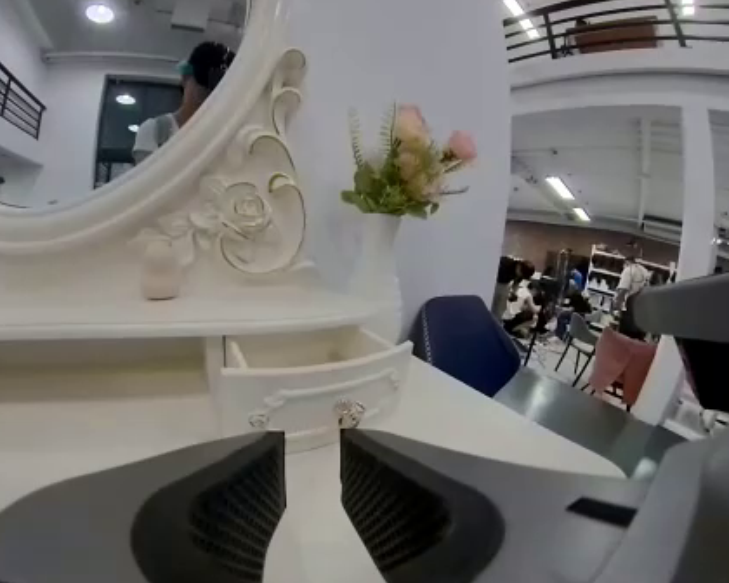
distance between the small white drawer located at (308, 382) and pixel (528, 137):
422.7 centimetres
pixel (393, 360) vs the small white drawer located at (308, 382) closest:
The small white drawer located at (308, 382)
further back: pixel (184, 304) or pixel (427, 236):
Pixel (427, 236)
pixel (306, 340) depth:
27.3 centimetres
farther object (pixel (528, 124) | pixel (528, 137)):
Pixel (528, 137)
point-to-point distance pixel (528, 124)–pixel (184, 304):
375.4 centimetres
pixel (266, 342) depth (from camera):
24.1 centimetres
